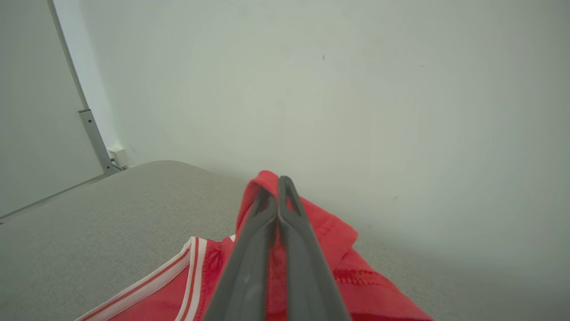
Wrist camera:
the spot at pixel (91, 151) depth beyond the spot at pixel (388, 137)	49 centimetres
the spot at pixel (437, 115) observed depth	34 centimetres
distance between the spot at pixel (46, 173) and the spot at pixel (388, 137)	116 centimetres
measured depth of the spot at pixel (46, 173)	77 centimetres
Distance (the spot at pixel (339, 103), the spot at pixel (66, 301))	49 centimetres
